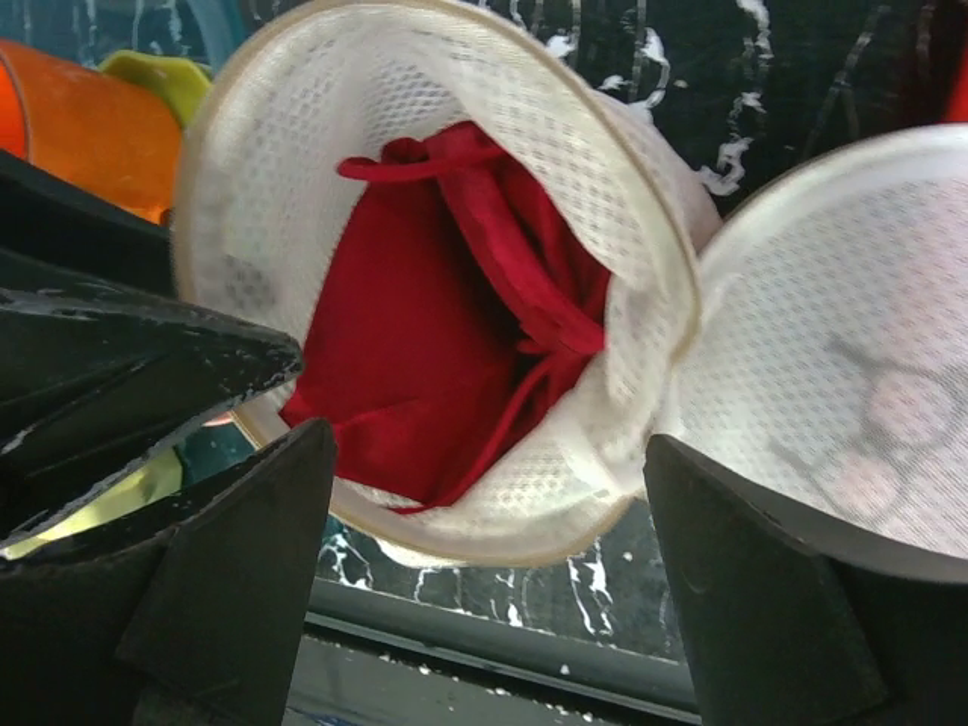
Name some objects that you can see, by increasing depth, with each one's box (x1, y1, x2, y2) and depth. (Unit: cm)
white mesh basket: [174, 0, 718, 566], 16.6 cm
red fabric pouch: [281, 123, 610, 513], 19.7 cm
orange plastic cup: [0, 41, 182, 224], 28.2 cm
yellow-green plastic object: [100, 50, 212, 129], 31.1 cm

